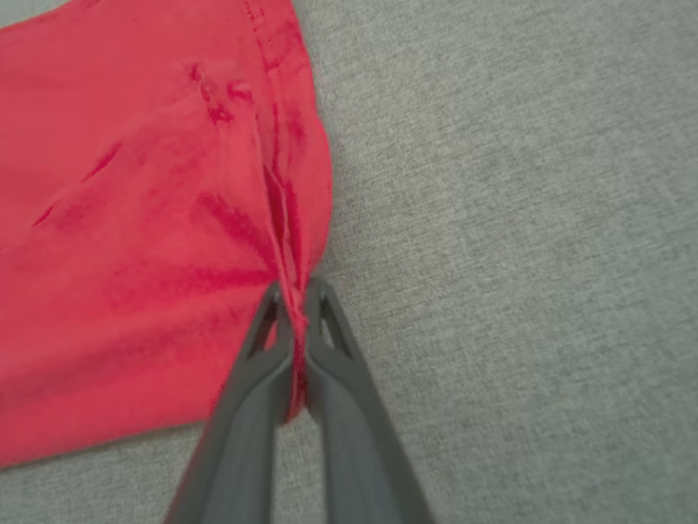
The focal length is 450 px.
Tell me the distance from the camera to the garment at (20, 294). Give it in cm. Not visible? Then just say "can't see it". 14.3
How far off is pixel (483, 512) from pixel (41, 244) in cm? 16.0
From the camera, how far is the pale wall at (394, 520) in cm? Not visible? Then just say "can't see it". can't see it
